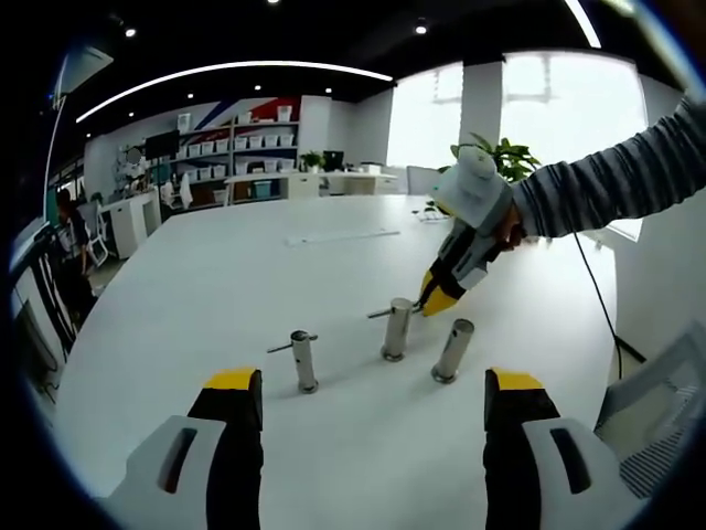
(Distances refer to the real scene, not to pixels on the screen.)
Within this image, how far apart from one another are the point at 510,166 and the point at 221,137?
5.273 m

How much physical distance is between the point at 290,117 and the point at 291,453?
5379mm

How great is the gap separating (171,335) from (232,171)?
16.001 ft

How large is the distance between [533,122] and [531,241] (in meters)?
2.077

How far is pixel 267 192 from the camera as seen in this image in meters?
4.084

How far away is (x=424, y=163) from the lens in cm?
328.0

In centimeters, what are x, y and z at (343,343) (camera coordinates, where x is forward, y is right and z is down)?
(24.0, -2.6, 7.8)

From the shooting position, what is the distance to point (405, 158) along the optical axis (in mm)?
3631

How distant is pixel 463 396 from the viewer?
0.180 metres

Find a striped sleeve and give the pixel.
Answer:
(601,182)

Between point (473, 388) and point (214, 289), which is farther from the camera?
point (214, 289)

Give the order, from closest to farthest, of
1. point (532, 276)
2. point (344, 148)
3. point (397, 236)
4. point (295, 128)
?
point (532, 276)
point (397, 236)
point (295, 128)
point (344, 148)

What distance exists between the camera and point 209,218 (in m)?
0.683

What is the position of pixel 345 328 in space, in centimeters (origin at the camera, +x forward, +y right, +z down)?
(26.3, -2.5, 6.7)

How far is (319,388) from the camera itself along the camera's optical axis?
0.607 ft

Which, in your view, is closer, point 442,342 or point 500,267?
point 442,342

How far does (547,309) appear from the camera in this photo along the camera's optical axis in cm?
31.8

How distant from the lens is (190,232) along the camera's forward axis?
54.1cm
